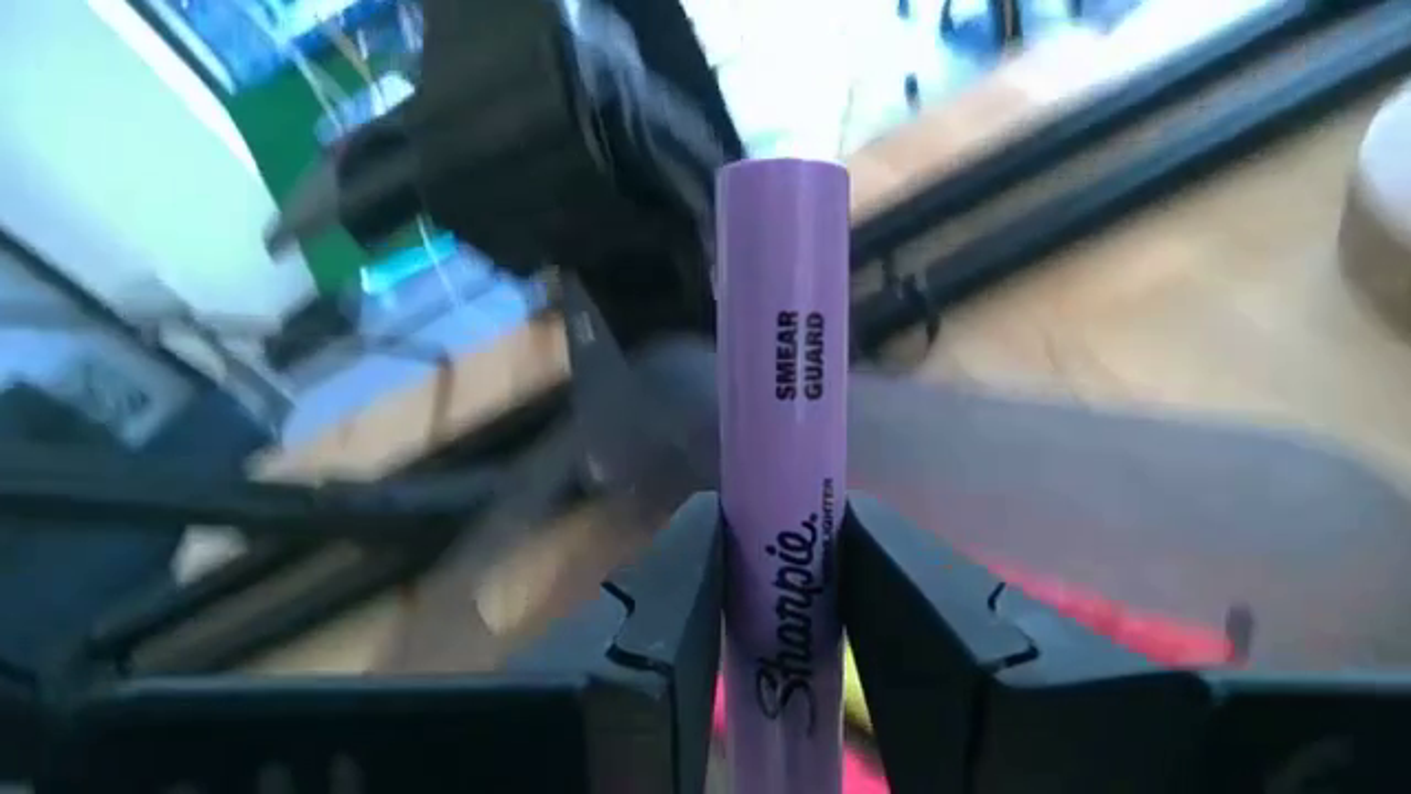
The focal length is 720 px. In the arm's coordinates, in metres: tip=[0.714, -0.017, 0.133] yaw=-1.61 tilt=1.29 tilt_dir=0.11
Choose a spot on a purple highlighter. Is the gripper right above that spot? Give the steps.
Purple highlighter: at (781, 420)
Where the gripper would land: (787, 520)
Offset right in the image ~ 0.008 m
Offset up in the image ~ -0.006 m (measured parallel to the ground, though from here the point appears above the landing spot)
Image right, in the arm's axes = (cos(yaw), sin(yaw)) = (cos(-1.61), sin(-1.61)) = (-0.039, -0.999)
Image up, in the arm's axes = (-sin(yaw), cos(yaw)) = (0.999, -0.039)
Move = offset right * image right + offset up * image up = 0.008 * (-0.039, -0.999) + (-0.006) * (0.999, -0.039) = (-0.006, -0.008) m
New position = tip + move = (0.714, -0.017) + (-0.006, -0.008) = (0.708, -0.025) m
Length of the move = sqrt((-0.006)**2 + (-0.008)**2) = 0.010 m
Lined up (within 0.02 m)? 0.010 < 0.02, so yes
